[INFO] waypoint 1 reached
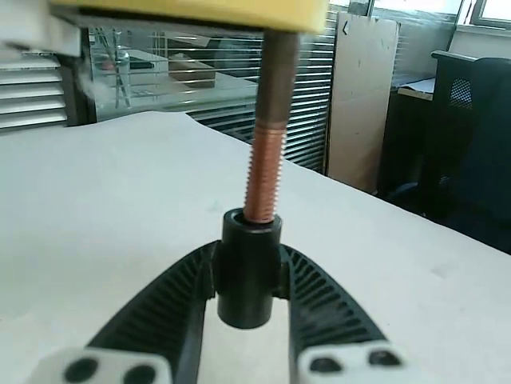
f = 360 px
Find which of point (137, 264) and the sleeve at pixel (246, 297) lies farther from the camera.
Looks like point (137, 264).
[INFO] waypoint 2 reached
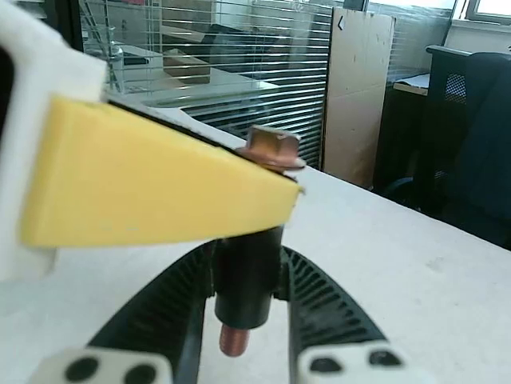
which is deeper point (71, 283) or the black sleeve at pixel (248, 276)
Point (71, 283) is farther.
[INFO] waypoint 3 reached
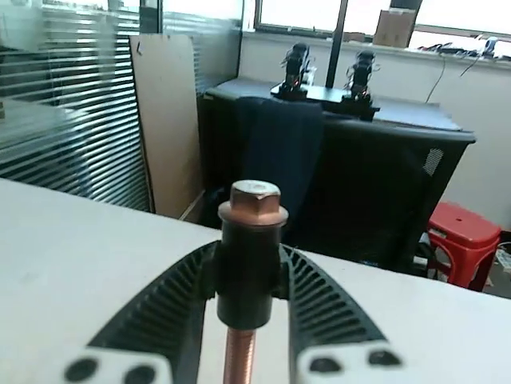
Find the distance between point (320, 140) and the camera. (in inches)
Roughly 28.2 inches from the viewpoint.
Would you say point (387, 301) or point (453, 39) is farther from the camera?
That would be point (453, 39).
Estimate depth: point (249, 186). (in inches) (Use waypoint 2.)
Looks like 3.9 inches.
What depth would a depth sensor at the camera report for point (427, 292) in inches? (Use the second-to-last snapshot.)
About 12.5 inches.
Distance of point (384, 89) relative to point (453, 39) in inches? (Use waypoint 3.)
I get 19.7 inches.
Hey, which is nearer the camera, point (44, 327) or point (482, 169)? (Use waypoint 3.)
Point (44, 327).
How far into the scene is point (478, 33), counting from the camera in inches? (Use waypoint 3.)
87.9 inches or so.
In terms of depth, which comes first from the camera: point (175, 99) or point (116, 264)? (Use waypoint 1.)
Point (116, 264).
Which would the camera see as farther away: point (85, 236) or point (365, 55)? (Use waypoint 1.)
Point (365, 55) is more distant.
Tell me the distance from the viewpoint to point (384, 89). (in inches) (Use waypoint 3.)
About 93.7 inches.
